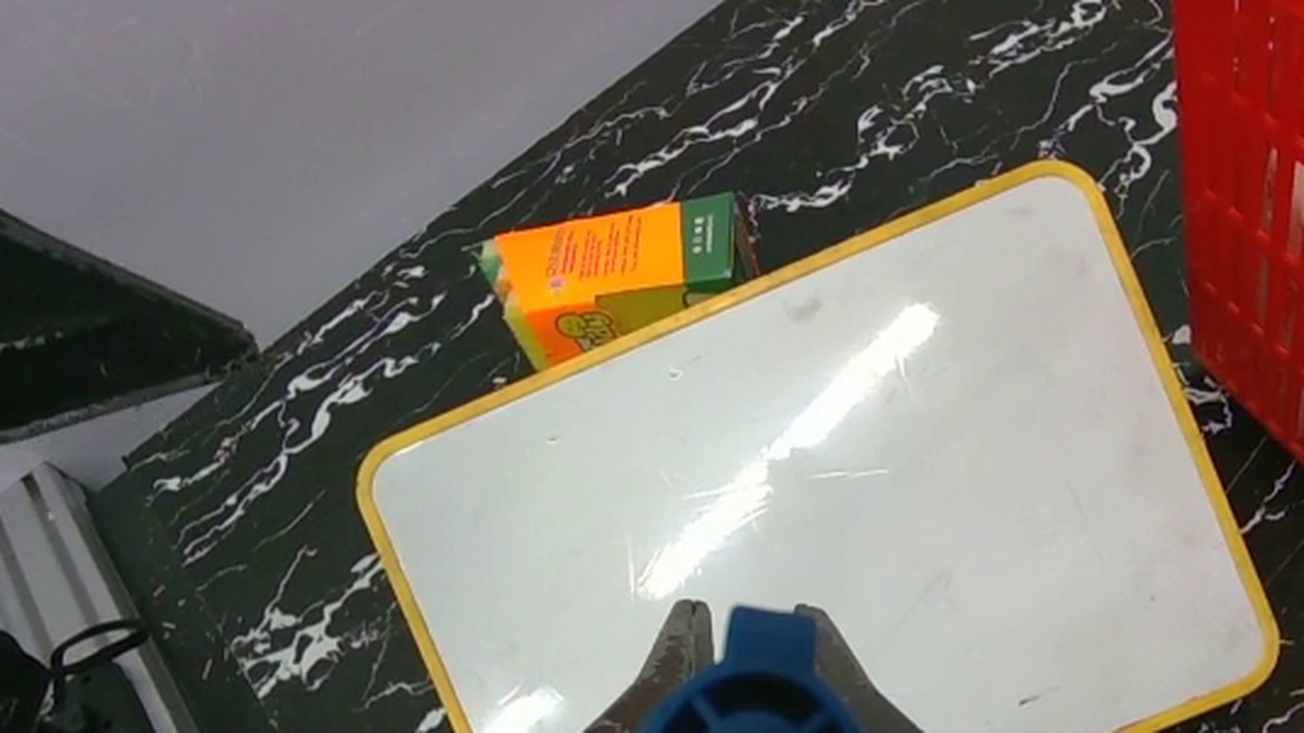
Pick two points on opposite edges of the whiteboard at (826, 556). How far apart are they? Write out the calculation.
Physical size ≈ 29.5 cm
Edges: (450, 711), (1185, 410)
Apparent size = √((1185 − 450)² + (711 − 410)²) = 794 px
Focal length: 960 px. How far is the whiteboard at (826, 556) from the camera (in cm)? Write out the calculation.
Depth = focal length × physical size ÷ apparent size = 960 × 29.5 ÷ 794 = 35.7 cm
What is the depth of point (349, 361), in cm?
63.1
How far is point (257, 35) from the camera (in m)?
0.594
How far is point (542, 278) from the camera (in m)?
0.507
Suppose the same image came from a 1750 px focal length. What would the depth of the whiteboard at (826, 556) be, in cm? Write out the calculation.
Depth = focal length × physical size ÷ apparent size = 1750 × 29.5 ÷ 794 = 65.0 cm
